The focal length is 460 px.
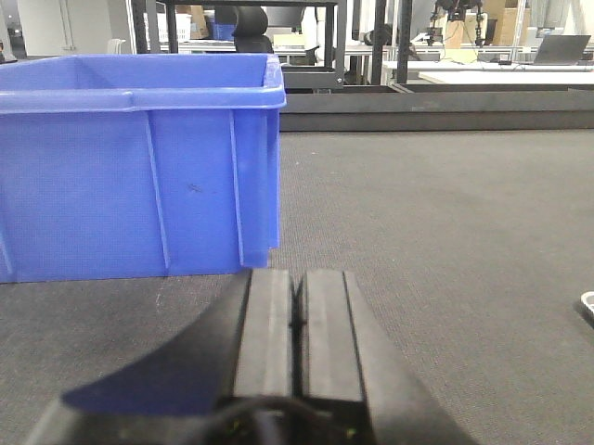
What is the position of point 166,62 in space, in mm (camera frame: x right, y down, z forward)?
(-190, -223, 735)

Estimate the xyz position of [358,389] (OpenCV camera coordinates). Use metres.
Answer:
(0.012, 0.031, 0.077)

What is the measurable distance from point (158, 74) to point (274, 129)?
0.425m

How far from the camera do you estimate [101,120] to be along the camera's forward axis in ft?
1.147

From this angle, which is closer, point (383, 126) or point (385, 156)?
point (385, 156)

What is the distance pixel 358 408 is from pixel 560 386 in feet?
0.955

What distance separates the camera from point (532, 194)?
652mm

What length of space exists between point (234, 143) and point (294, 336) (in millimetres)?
289

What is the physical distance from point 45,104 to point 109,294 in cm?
16.3

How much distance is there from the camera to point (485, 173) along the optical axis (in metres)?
0.749

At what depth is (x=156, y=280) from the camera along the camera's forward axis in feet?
1.353

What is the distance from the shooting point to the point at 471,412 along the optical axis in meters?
0.276

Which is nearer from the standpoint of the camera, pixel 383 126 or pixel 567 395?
pixel 567 395

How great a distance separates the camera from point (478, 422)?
269mm

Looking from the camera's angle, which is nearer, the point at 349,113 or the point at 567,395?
the point at 567,395

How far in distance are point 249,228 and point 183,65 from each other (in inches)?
17.06

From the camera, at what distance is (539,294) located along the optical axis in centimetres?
40.1

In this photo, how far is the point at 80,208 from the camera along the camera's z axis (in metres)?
0.381

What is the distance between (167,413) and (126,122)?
1.060 ft

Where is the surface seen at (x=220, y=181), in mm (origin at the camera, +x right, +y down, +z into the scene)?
(-54, -18, 382)

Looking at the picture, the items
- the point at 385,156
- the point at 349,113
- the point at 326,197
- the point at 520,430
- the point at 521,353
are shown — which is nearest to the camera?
the point at 520,430

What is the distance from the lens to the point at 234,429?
0.213 ft

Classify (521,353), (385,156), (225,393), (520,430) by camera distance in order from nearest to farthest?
(225,393) → (520,430) → (521,353) → (385,156)
